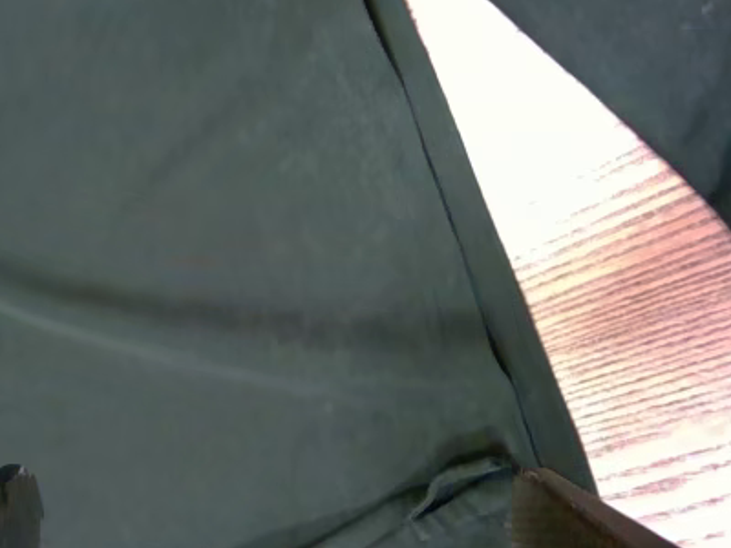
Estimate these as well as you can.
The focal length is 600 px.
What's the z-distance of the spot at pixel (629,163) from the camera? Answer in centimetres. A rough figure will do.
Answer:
Somewhere near 20 cm.
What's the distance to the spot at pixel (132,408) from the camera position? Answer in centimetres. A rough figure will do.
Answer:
28 cm or so.
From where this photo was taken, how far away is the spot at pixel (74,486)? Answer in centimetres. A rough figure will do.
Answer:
It's 30 cm away.
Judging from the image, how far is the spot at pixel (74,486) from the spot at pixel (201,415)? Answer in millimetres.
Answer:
Straight line: 101 mm.
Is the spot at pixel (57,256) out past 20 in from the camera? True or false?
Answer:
False
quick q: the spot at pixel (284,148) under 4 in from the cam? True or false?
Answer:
False
